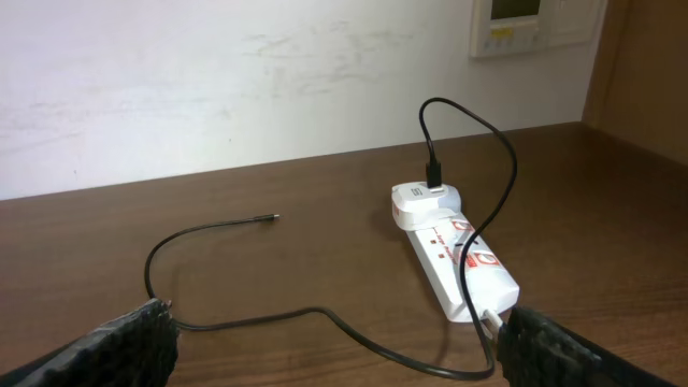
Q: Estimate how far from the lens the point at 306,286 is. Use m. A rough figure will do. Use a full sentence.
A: The camera sees the point at 306,286 at a depth of 0.35 m.
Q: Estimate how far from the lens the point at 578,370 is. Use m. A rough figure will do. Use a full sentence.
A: The camera sees the point at 578,370 at a depth of 0.07 m.
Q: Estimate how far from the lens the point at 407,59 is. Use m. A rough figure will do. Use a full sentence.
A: The camera sees the point at 407,59 at a depth of 0.57 m.
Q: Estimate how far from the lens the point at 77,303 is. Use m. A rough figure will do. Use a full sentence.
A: The camera sees the point at 77,303 at a depth of 0.35 m.
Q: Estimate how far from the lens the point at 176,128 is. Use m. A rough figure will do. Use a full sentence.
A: The camera sees the point at 176,128 at a depth of 0.57 m.
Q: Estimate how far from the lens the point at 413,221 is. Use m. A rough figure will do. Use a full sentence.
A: The camera sees the point at 413,221 at a depth of 0.36 m.
